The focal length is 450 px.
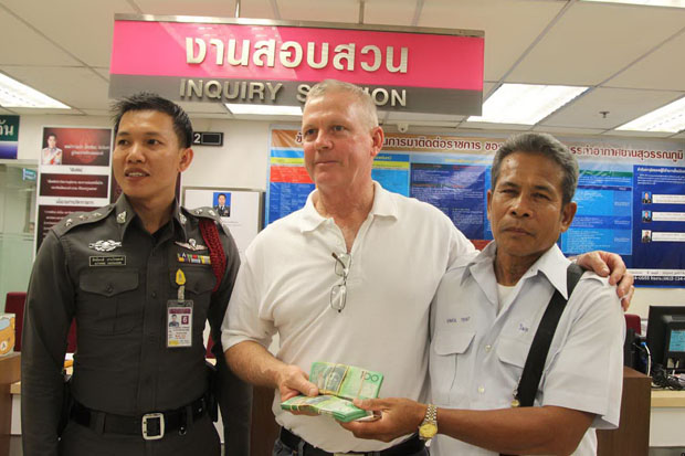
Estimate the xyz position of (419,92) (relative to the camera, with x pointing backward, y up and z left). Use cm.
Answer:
(-257, 77, -43)

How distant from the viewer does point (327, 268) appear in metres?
1.48

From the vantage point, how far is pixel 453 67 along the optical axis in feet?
8.54

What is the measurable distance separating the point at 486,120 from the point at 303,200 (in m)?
2.33

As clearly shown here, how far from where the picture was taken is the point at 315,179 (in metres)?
1.54

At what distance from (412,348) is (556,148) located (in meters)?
0.72

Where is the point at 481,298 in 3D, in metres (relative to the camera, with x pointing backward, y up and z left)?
(-1.36, -0.21, -0.41)

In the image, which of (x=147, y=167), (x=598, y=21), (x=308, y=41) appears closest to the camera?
(x=147, y=167)

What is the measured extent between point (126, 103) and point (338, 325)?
108 cm

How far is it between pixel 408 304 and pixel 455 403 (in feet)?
1.06

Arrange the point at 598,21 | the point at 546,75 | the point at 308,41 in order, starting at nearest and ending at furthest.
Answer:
the point at 308,41
the point at 598,21
the point at 546,75

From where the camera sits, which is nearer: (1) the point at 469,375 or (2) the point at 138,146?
(1) the point at 469,375

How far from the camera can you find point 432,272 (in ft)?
4.91

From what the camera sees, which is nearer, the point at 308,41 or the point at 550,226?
the point at 550,226

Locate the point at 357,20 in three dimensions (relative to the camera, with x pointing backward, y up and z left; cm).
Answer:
(-322, 147, -11)

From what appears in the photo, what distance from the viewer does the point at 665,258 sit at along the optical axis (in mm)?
5746

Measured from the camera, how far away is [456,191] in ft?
18.2

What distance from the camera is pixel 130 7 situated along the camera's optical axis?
3.05 meters

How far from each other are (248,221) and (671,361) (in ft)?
13.8

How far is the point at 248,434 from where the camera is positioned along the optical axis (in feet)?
5.95

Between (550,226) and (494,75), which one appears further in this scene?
(494,75)

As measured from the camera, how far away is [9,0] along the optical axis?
3.04 m

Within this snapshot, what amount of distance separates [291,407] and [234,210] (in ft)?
14.6
